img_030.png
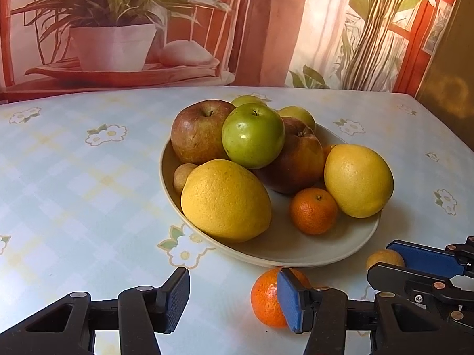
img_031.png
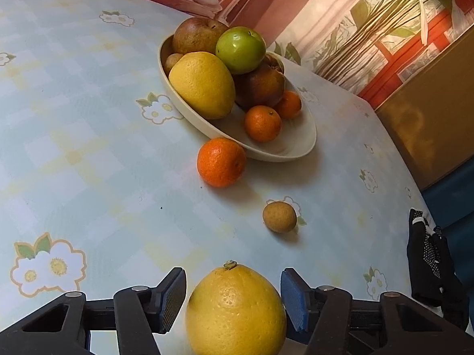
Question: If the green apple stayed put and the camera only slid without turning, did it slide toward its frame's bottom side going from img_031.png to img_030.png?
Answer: no

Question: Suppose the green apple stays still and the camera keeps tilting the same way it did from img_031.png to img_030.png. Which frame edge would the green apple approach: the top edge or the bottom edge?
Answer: the bottom edge

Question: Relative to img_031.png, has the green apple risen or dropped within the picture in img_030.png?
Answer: dropped

